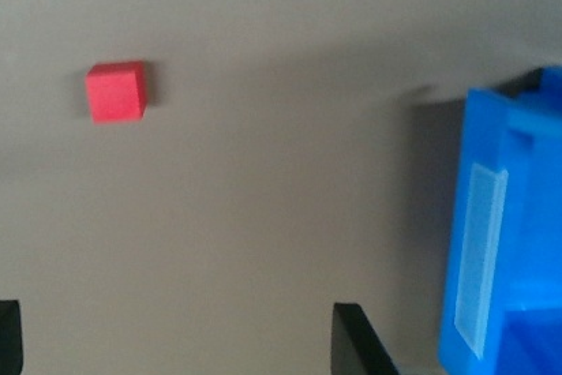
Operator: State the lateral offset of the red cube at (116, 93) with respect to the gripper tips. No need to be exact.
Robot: Looks like 2 inches to the left.
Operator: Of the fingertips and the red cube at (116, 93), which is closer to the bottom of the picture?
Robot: The fingertips are nearer the bottom of the picture than the red cube at (116, 93).
